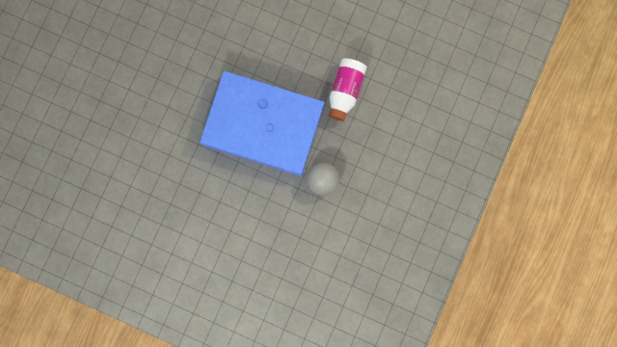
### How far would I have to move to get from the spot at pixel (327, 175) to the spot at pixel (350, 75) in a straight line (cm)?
18 centimetres

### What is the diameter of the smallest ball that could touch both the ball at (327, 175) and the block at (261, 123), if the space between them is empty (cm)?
1 centimetre

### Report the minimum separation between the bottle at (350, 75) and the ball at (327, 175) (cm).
8 centimetres

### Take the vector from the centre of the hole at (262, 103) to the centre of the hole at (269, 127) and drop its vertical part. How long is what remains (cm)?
4 centimetres

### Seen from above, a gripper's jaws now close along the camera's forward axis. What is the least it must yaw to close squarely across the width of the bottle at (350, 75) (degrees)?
72°

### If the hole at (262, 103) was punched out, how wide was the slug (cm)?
2 centimetres

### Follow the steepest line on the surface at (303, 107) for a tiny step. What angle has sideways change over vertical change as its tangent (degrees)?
90°

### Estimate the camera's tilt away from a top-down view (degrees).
5°

